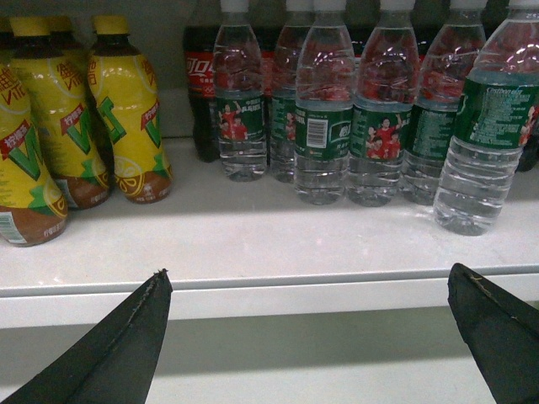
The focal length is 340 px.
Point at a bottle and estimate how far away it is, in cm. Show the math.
Pixel: (388, 71)
Edge pixels: (355, 99), (411, 105)
Size in the image = sqrt((411 - 355)^2 + (105 - 99)^2) = 56 px
Actual size ≈ 5.6 cm
Distance from the camera = focal length * actual size / size in the image = 340 * 5.6 / 56 = 34.0 cm
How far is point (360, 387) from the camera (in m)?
0.467
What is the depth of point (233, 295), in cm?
29.6
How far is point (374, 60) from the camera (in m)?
0.332
